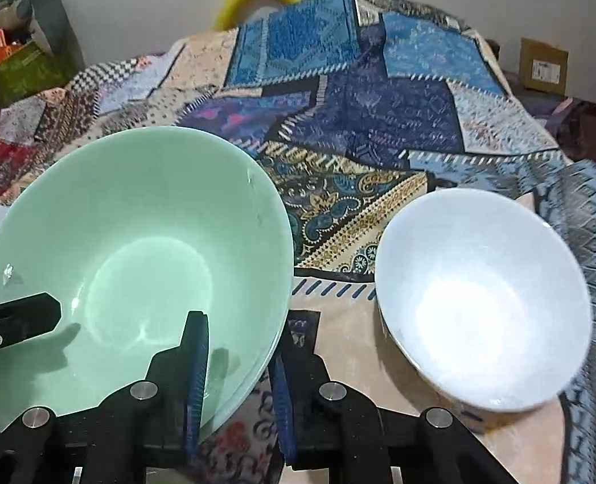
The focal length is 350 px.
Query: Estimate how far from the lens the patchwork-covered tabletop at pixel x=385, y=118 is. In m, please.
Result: 0.383 m
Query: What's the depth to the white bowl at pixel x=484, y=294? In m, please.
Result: 0.216 m
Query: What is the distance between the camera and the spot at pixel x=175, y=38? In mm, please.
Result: 1298 mm
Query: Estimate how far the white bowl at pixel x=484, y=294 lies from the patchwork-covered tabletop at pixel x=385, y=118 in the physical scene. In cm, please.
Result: 24.4 cm
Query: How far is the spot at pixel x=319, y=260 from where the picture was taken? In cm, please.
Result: 24.3 cm
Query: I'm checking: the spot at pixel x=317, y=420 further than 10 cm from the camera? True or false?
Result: False
